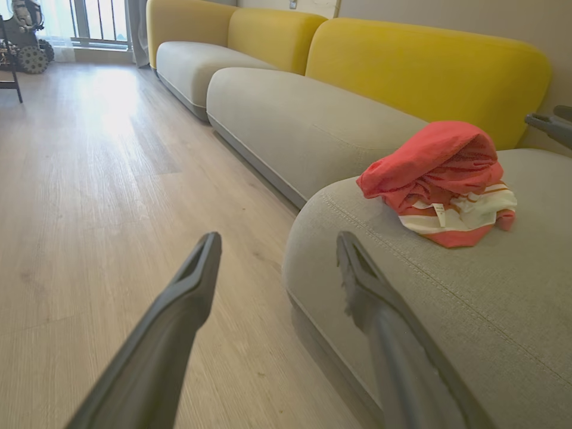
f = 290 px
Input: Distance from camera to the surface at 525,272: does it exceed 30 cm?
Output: yes
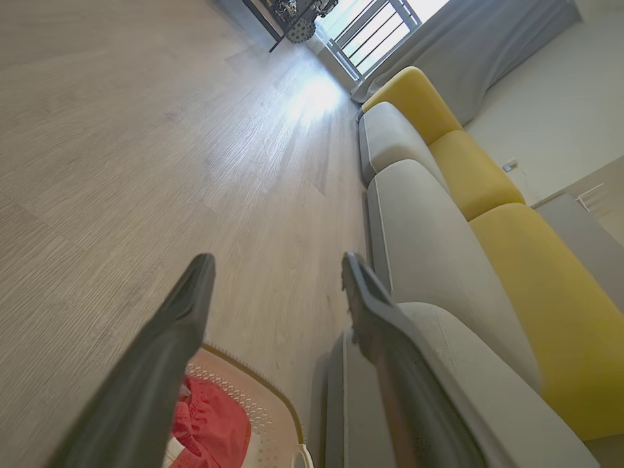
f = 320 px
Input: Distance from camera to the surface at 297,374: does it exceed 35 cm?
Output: yes
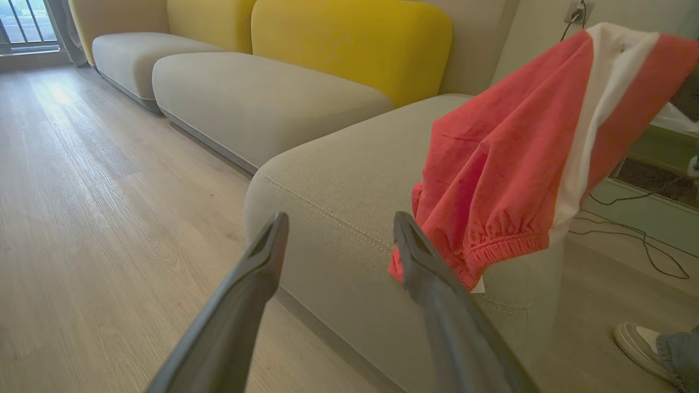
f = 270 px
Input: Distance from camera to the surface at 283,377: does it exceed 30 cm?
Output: yes
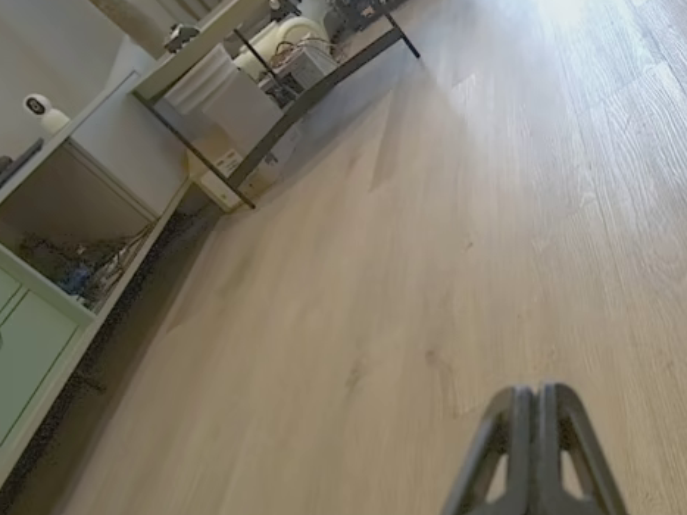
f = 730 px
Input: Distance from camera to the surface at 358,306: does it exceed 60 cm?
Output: yes
